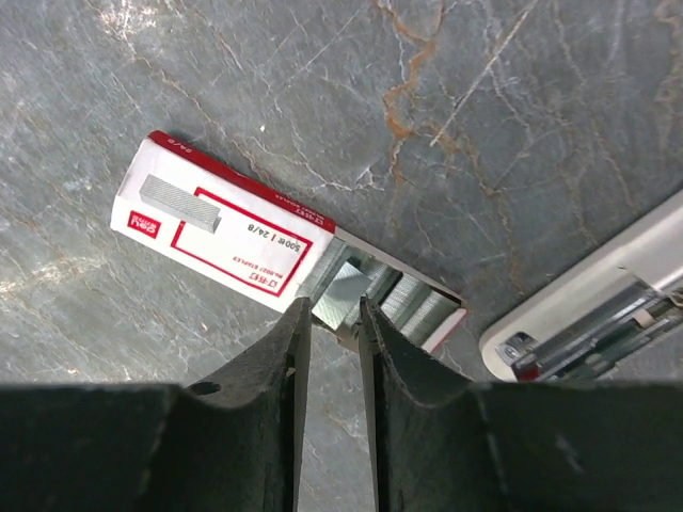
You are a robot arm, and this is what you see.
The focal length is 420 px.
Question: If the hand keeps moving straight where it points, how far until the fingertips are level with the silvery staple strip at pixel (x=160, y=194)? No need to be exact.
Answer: Around 20 mm forward.

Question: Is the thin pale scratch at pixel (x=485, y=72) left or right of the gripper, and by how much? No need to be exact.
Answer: Something like 49 mm right.

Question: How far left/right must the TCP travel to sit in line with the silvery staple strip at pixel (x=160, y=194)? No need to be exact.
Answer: I'd say 55 mm left.

